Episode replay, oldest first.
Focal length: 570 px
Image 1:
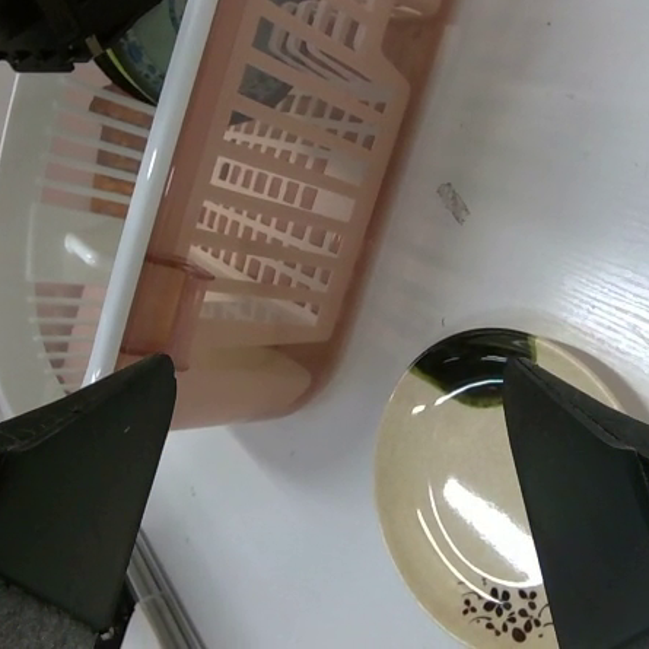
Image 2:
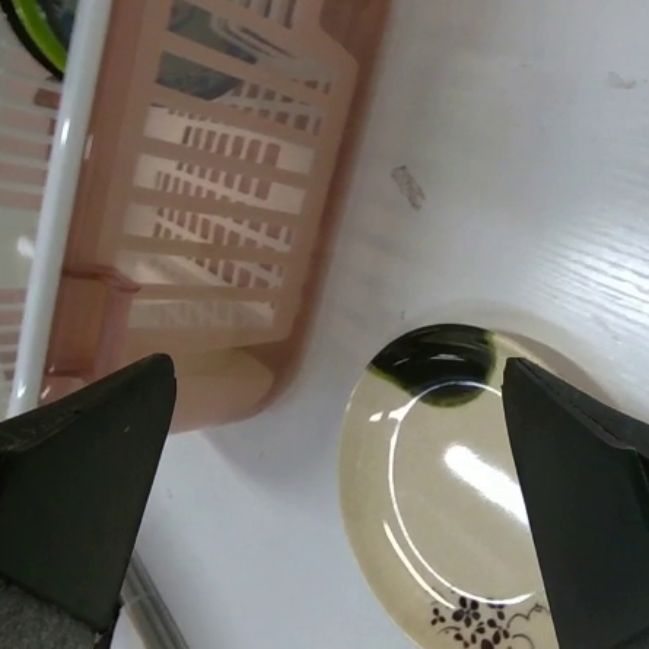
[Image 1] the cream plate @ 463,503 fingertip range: 17.9 cm
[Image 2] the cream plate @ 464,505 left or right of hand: right
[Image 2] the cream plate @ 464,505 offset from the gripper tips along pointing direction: 1.5 cm
